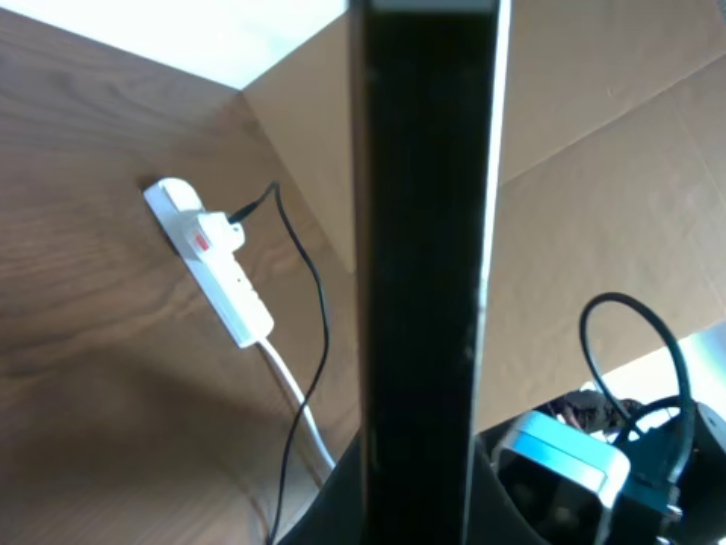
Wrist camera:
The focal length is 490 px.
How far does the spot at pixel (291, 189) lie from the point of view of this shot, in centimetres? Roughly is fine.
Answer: 94cm.
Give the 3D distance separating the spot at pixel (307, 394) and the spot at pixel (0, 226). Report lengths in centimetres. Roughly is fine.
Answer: 37cm.
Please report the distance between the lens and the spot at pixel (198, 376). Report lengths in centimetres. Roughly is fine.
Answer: 50cm.
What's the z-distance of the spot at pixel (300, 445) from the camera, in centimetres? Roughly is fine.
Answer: 57cm.
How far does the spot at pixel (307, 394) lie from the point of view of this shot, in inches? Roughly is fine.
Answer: 25in.
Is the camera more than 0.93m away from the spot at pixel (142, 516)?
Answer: No.
